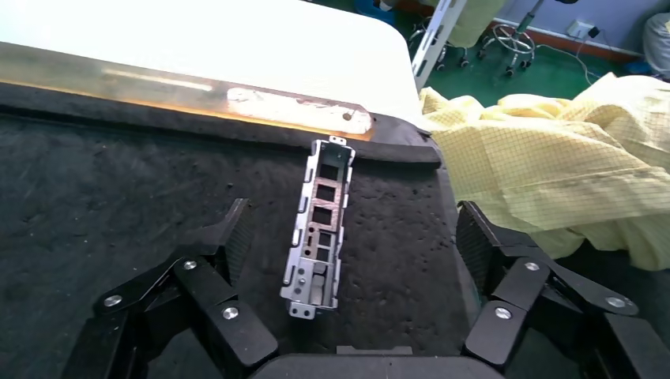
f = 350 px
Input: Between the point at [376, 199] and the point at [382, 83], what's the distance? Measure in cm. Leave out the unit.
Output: 18.4
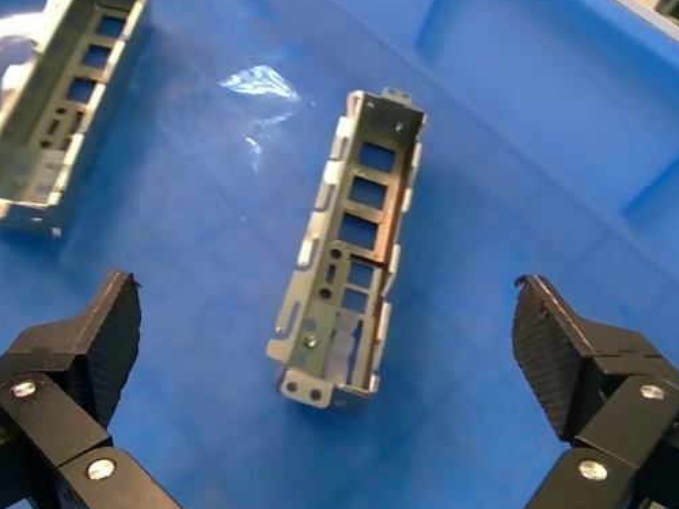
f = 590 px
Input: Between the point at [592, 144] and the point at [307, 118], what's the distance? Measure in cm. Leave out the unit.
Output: 13.4
